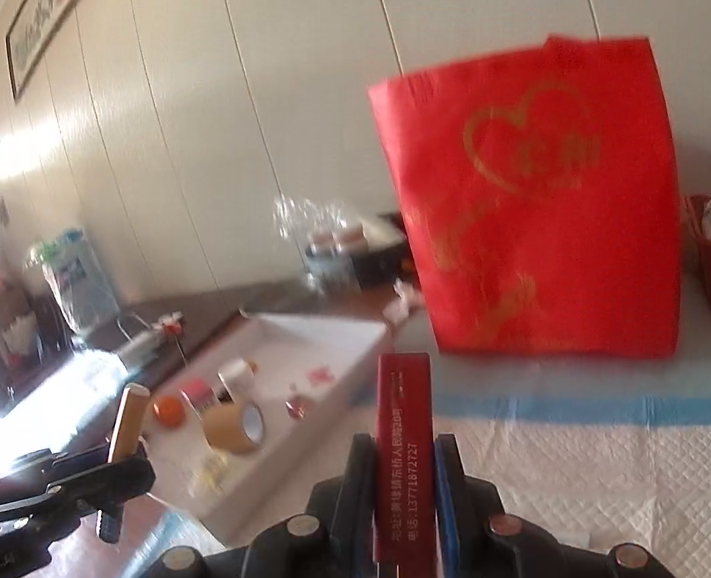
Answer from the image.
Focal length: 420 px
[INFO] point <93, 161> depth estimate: 54.0 inches
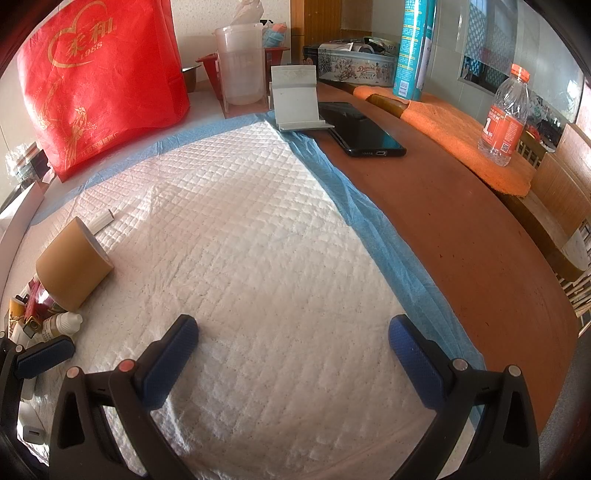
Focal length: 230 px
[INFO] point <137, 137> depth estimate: 10.3 inches
